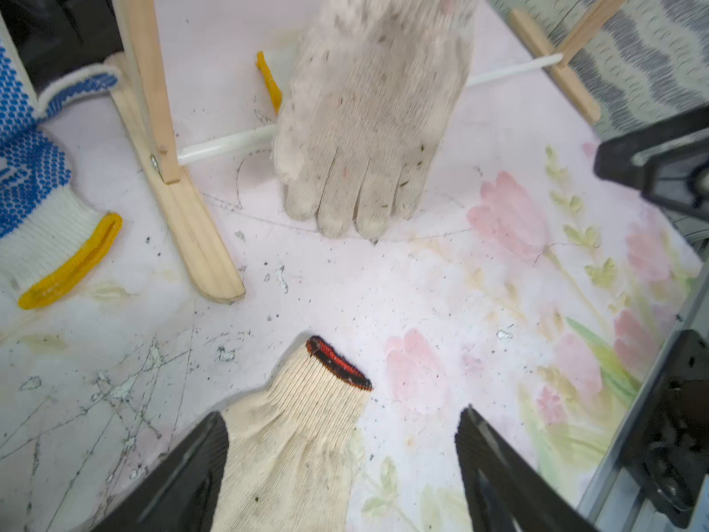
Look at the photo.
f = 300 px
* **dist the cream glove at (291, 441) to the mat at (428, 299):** 6 inches
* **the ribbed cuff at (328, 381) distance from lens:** 9 inches
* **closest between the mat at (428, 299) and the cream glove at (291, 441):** The cream glove
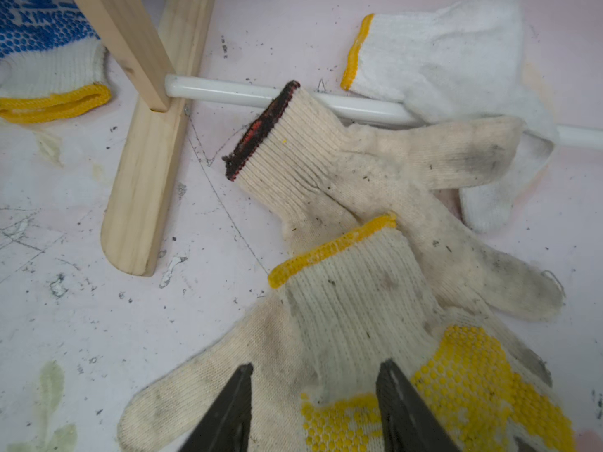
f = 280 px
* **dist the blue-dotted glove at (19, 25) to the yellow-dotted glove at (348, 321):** 12 inches
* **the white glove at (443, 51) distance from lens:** 7 inches
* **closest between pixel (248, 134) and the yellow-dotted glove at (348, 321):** The yellow-dotted glove at (348, 321)
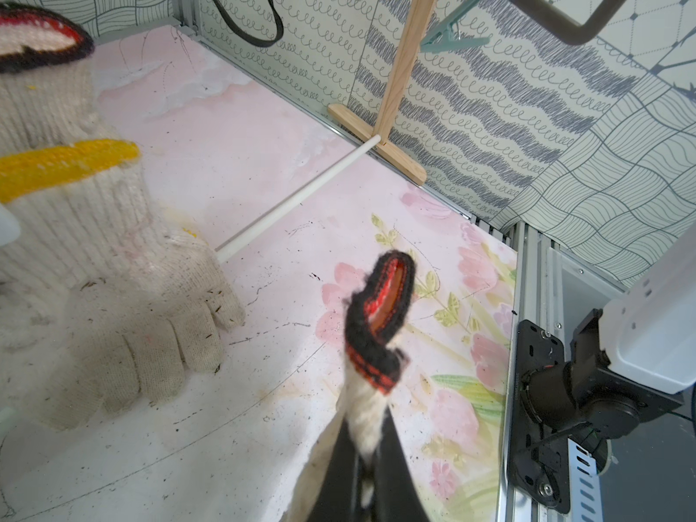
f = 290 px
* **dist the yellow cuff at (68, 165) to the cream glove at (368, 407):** 6 inches
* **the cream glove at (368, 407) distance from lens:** 3 inches
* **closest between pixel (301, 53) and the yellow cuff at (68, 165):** The yellow cuff at (68, 165)
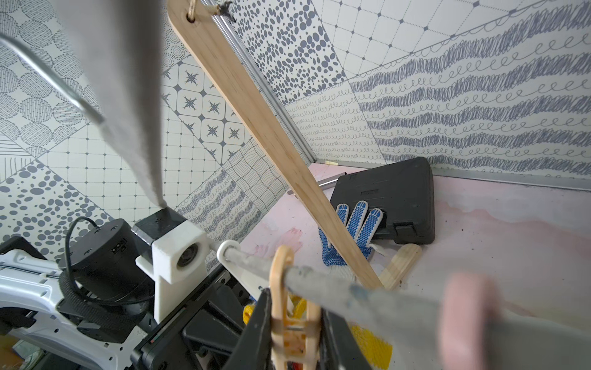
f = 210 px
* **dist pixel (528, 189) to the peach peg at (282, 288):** 20 inches
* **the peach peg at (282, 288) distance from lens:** 3 inches
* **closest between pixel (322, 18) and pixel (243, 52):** Pixel (322, 18)
